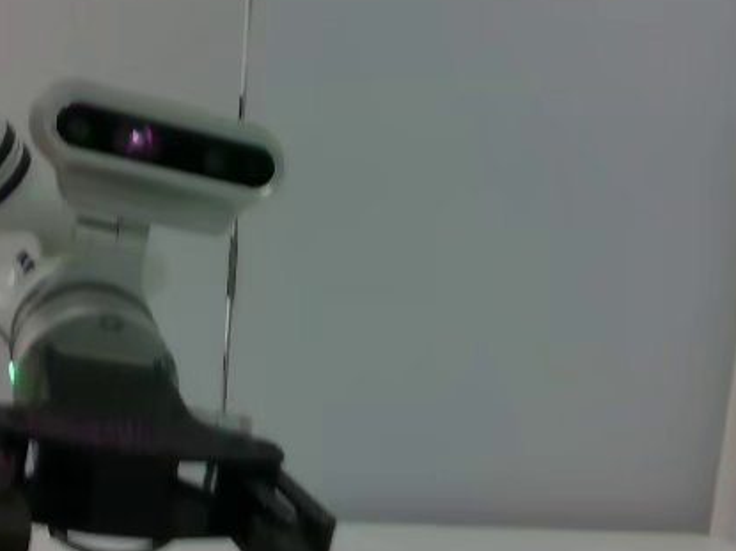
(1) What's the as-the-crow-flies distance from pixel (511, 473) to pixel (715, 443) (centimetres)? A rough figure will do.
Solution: roughly 15 cm
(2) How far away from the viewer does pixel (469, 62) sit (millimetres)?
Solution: roughly 727 mm
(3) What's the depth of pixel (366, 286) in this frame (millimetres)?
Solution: roughly 736 mm
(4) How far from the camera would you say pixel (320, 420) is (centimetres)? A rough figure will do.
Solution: roughly 74 cm
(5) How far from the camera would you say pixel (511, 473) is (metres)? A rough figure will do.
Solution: roughly 0.77 m
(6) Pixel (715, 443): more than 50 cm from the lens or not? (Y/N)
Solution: Y
